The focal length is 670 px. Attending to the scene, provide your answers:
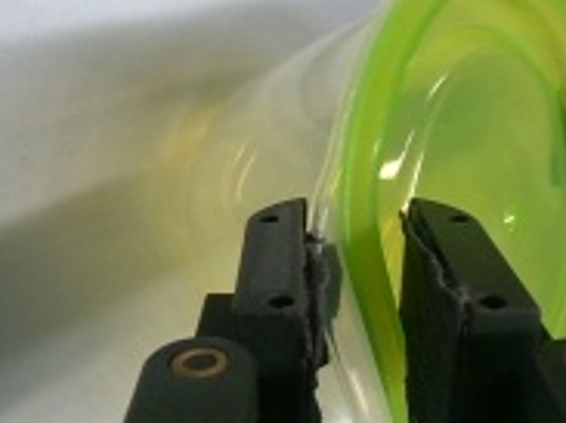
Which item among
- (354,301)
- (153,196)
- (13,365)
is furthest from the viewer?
(153,196)

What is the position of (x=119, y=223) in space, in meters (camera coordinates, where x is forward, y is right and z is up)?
(0.147, -0.036, -0.003)

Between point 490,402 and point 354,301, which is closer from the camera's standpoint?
point 490,402

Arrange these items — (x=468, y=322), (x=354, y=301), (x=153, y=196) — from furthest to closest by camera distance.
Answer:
(x=153, y=196), (x=354, y=301), (x=468, y=322)

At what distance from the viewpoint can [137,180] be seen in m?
0.153

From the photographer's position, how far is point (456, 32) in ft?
0.413

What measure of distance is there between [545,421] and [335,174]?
4.5 centimetres

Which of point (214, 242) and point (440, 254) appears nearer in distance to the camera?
point (440, 254)

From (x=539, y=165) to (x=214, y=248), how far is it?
0.265 feet

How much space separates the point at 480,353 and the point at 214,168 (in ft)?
0.345

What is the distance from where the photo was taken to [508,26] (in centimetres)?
13.6

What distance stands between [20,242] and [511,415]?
9.7 cm

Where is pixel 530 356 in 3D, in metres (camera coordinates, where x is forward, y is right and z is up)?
(0.071, 0.026, -0.016)

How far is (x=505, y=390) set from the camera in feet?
0.241

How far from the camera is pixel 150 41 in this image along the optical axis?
0.552ft

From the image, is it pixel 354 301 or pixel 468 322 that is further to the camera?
pixel 354 301

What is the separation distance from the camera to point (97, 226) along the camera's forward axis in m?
0.143

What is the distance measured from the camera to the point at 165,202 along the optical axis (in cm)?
15.6

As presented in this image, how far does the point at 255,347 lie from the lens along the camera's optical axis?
0.247 ft

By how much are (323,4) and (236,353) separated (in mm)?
173

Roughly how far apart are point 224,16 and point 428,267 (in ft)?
0.406

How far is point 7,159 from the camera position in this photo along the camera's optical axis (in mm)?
135

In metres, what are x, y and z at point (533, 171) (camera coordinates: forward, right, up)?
(0.161, 0.060, 0.010)
